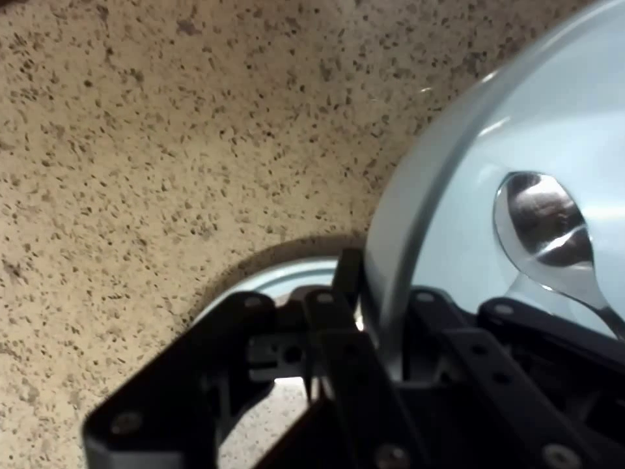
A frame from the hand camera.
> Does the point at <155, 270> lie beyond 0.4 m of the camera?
No.
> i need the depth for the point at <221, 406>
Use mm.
About 99 mm.
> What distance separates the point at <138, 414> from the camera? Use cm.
About 8.4 cm.
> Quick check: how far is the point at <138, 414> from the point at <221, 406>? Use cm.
About 1.9 cm.
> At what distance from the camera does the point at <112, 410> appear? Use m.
About 0.085 m.
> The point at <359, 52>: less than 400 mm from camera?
Yes.
